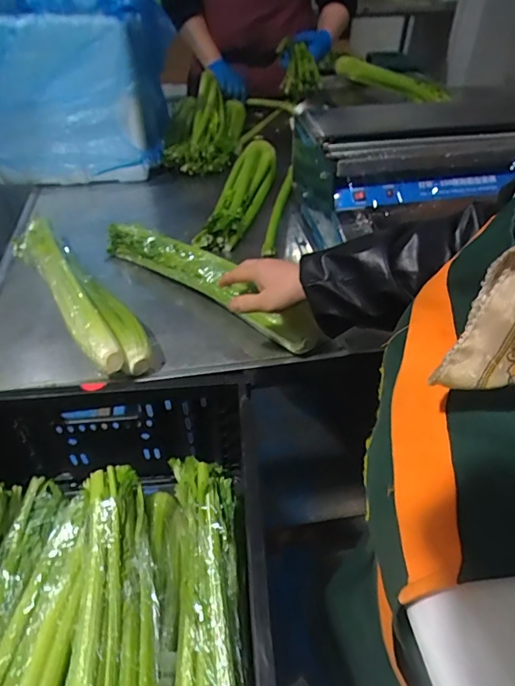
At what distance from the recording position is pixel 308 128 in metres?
0.969

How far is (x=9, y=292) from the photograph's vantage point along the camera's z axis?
0.758 metres

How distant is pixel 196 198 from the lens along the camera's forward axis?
3.402 feet

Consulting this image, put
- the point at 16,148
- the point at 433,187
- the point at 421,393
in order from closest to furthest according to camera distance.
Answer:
the point at 421,393 → the point at 433,187 → the point at 16,148

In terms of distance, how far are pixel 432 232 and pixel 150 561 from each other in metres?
0.448

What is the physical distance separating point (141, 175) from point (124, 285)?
1.217ft

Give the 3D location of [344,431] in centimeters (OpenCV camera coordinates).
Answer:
(29.0, 29.5, 155.6)

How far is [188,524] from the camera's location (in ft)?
1.707

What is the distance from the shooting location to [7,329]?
0.690 metres

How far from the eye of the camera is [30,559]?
519 millimetres

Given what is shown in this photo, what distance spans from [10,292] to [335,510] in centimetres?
100.0

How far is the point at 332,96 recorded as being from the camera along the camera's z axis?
1.165m

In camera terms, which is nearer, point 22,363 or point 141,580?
point 141,580

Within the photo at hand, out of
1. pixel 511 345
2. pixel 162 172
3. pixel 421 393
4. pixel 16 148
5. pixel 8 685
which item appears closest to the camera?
pixel 511 345

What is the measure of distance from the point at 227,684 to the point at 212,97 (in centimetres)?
130.1

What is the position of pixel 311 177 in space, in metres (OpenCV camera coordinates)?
(0.100, -0.306, 0.860)

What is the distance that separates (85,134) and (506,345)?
0.974 m

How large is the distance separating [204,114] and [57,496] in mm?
983

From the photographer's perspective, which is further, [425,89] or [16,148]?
[425,89]

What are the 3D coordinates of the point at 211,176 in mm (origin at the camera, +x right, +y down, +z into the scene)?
(-108, -391, 1089)

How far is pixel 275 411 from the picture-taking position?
146.8 centimetres

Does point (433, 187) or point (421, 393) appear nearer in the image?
point (421, 393)

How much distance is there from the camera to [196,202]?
3.379 feet
